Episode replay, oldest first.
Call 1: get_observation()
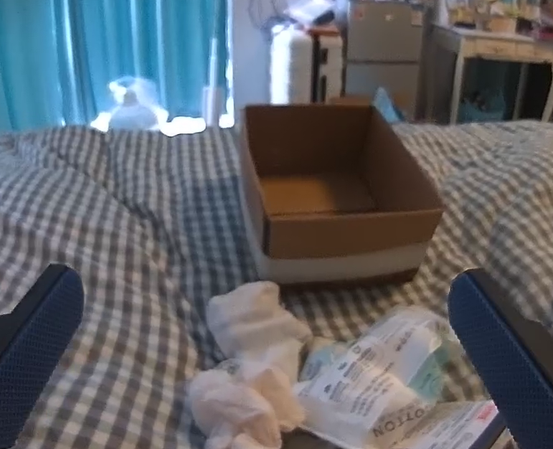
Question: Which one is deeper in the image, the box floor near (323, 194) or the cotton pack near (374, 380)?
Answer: the box floor

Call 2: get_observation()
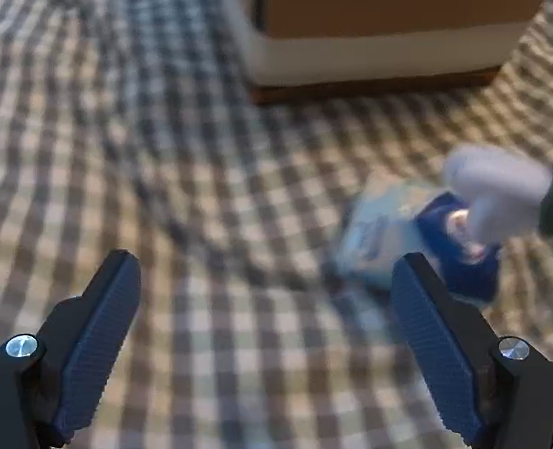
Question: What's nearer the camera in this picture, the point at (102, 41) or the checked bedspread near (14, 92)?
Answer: the checked bedspread near (14, 92)

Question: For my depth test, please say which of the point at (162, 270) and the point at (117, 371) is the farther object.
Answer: the point at (162, 270)

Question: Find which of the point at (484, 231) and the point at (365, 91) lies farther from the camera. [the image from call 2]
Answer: the point at (365, 91)

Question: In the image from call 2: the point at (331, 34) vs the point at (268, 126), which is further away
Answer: the point at (268, 126)

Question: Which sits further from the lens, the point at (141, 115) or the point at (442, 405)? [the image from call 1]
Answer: the point at (141, 115)

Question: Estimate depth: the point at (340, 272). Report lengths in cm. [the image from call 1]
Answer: around 45.1 cm

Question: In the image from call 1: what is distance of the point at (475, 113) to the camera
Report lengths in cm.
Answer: around 210.2 cm

